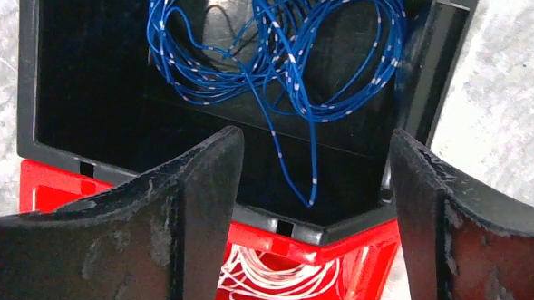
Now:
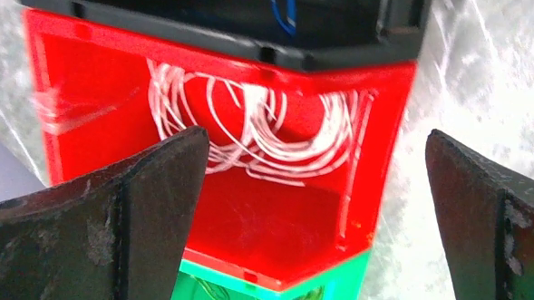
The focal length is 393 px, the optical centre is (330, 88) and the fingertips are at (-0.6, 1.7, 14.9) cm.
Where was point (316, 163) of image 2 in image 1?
[303, 288]
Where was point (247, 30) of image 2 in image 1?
[267, 204]
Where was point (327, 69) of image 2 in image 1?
[338, 239]
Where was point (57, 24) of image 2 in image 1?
[59, 178]
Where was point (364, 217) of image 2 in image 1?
out of view
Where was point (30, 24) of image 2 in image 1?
[25, 173]
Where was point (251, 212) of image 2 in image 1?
out of view
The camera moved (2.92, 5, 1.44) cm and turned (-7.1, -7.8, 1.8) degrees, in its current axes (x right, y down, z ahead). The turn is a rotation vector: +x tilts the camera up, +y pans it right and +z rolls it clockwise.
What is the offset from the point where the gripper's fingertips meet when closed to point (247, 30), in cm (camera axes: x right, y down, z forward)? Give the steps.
In image 1: (267, 204)
Lens distortion: small
Without the rotation = (267, 204) rotated by (7.1, 7.8, -1.8) degrees = (325, 153)
Shift in y = 153 - 30 = 123 px
Pixels from centre = 153 - 88 = 65 px
Depth = (focal length * move down - pixels from centre * move ahead) / shift = (393 * 5 - 65 * 1.44) / 123 = (1965 - 93.6) / 123 = 1871.4 / 123 = 15.2 cm
Right of the camera = (x - centre x) * depth / focal length = (247 - 330) * 15.2 / 393 = -3.2 cm
Down from the camera = (y - centre y) * depth / focal length = (30 - 88) * 15.2 / 393 = -2.2 cm
From the fingertips = (right, down, depth) - fingertips = (-3.2, -2.2, 15.2) - (-0.6, 1.7, 14.9) = (-2.6, -3.9, 0.3) cm
Between the fingers? no
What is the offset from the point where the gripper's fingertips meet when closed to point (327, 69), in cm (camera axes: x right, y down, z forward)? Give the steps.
In image 1: (338, 239)
Lens distortion: small
Without the rotation = (338, 239) rotated by (7.1, 7.8, -1.8) degrees = (395, 186)
Shift in y = 186 - 69 = 117 px
Pixels from centre = 186 - 88 = 98 px
Depth = (focal length * move down - pixels from centre * move ahead) / shift = (393 * 5 - 98 * 1.44) / 117 = (1965 - 141.12) / 117 = 1823.88 / 117 = 15.6 cm
Right of the camera = (x - centre x) * depth / focal length = (327 - 330) * 15.6 / 393 = -0.1 cm
Down from the camera = (y - centre y) * depth / focal length = (69 - 88) * 15.6 / 393 = -0.8 cm
From the fingertips = (right, down, depth) - fingertips = (-0.1, -0.8, 15.6) - (-0.6, 1.7, 14.9) = (0.5, -2.5, 0.7) cm
Between the fingers? no
